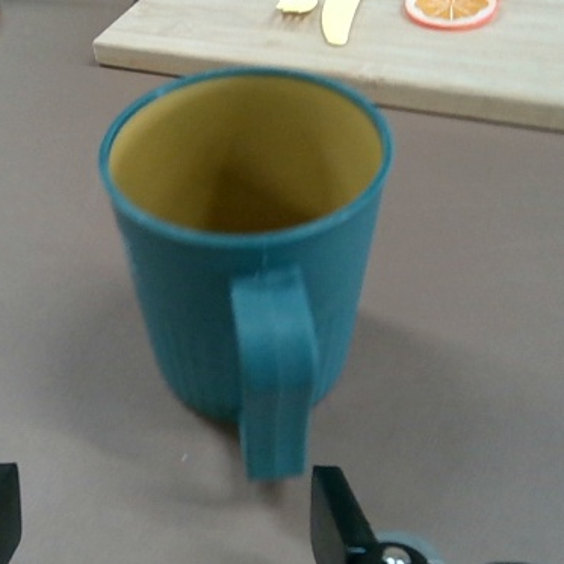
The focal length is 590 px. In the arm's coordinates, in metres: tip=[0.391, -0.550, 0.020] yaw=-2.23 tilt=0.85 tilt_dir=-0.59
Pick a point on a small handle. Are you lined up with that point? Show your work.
Small handle: pixel (272, 309)
Going straight down, the gripper lands at: (176, 543)
Offset right in the picture ≈ 0.032 m
Offset up in the picture ≈ 0.022 m
Picture right, in the arm's axes = (cos(yaw), sin(yaw)) = (cos(-2.23), sin(-2.23)) = (-0.612, -0.790)
Picture up, in the arm's axes = (-sin(yaw), cos(yaw)) = (0.790, -0.612)
Move = offset right * picture right + offset up * picture up = 0.032 * (-0.612, -0.790) + 0.022 * (0.790, -0.612) = (-0.002, -0.039) m
Goal = tip + move = (0.391, -0.550) + (-0.002, -0.039) = (0.389, -0.589) m
Length of the move = sqrt((-0.002)^2 + (-0.039)^2) = 0.039 m
Lined up (within 0.02 m)? 0.039 >= 0.02, so no
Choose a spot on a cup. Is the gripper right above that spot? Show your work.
Cup: pixel (245, 173)
Going straight down, the gripper lands at: (176, 543)
Offset right in the picture ≈ 0.029 m
Offset up in the picture ≈ 0.106 m
Picture right, in the arm's axes = (cos(yaw), sin(yaw)) = (cos(-2.23), sin(-2.23)) = (-0.612, -0.790)
Picture up, in the arm's axes = (-sin(yaw), cos(yaw)) = (0.790, -0.612)
Move = offset right * picture right + offset up * picture up = 0.029 * (-0.612, -0.790) + 0.106 * (0.790, -0.612) = (0.066, -0.088) m
Goal = tip + move = (0.391, -0.550) + (0.066, -0.088) = (0.457, -0.638) m
Length of the move = sqrt(0.066^2 + (-0.088)^2) = 0.110 m
Lined up (within 0.02 m)? 0.110 >= 0.02, so no
